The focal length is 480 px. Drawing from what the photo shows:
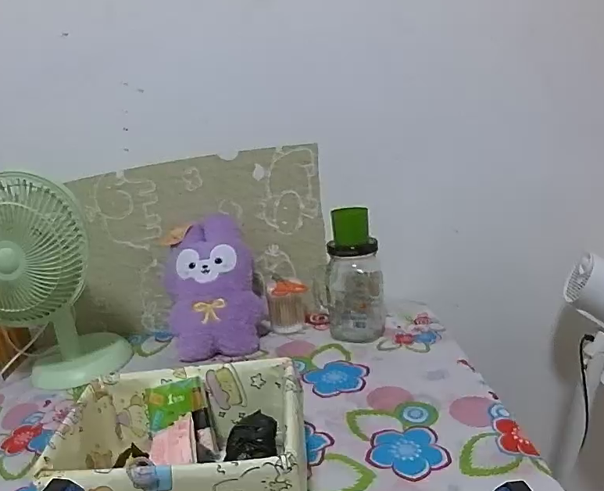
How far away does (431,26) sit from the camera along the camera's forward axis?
0.728m

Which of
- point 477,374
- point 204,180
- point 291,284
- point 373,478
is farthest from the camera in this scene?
point 204,180

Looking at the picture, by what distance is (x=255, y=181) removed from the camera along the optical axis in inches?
30.31

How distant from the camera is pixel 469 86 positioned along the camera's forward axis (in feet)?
2.469

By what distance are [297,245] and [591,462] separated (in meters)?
0.899

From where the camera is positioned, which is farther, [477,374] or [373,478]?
[477,374]

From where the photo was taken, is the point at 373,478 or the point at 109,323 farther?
the point at 109,323

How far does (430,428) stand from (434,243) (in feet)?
1.350

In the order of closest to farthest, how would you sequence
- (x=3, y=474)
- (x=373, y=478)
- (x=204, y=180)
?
1. (x=373, y=478)
2. (x=3, y=474)
3. (x=204, y=180)

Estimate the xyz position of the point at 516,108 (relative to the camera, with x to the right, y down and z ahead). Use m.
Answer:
(0.368, -0.254, 0.762)

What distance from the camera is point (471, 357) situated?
0.849m

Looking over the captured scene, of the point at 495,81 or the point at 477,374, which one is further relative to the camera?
the point at 495,81

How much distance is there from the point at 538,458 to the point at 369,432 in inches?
6.89

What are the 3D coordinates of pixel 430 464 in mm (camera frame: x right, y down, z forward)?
(120, 195, 396)

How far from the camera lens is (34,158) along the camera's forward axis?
73.1cm

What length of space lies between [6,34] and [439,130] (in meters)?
0.762

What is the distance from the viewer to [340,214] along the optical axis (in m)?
0.658

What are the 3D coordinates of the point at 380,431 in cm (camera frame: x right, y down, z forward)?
(8.1, 18.6, 45.6)

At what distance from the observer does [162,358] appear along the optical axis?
0.695m

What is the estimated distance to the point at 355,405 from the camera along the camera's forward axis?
20.18 inches

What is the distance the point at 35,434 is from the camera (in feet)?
1.648

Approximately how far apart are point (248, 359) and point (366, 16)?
22.45 inches

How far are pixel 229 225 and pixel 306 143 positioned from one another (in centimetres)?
17.9
